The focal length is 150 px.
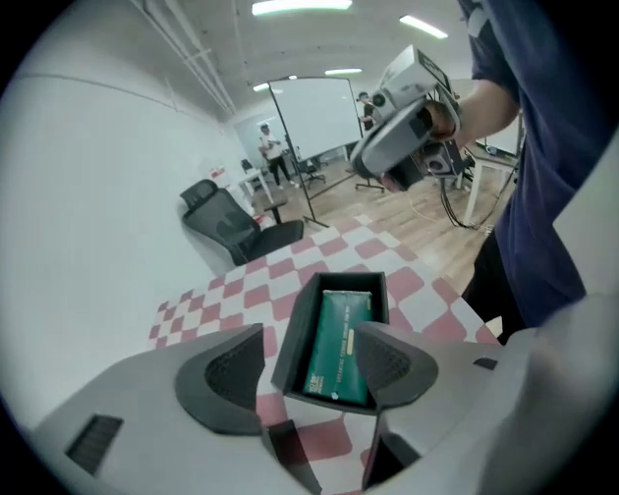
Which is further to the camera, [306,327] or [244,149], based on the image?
[244,149]

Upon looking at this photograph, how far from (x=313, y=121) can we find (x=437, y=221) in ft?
5.707

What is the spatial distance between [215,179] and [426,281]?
213.8cm

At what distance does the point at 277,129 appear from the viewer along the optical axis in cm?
380.1

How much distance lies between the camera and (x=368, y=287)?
242mm

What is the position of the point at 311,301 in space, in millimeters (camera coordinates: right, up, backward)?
(4, -85, -227)

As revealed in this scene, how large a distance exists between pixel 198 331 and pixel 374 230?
63.3 cm

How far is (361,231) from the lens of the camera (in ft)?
1.541

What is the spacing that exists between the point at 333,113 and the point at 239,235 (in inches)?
69.02

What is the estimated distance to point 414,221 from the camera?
1.445 m

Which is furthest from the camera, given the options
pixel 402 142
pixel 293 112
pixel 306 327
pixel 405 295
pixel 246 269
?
pixel 293 112

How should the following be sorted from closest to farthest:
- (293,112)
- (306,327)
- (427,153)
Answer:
(427,153)
(306,327)
(293,112)

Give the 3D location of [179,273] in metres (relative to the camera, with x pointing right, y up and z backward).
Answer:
(-0.784, -0.155, -0.719)

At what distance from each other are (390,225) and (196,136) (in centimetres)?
293.0

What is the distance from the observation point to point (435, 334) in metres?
0.195

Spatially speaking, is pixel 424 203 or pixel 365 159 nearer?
pixel 365 159

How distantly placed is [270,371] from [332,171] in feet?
12.922

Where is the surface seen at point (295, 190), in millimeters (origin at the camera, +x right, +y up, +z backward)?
(-333, 1348, -3334)

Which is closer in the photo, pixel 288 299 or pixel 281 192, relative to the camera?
pixel 288 299

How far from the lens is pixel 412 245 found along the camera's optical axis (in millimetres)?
1243

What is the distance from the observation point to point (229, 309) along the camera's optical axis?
0.383 metres

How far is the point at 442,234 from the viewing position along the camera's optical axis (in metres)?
1.184

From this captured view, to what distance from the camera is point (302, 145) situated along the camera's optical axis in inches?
55.03
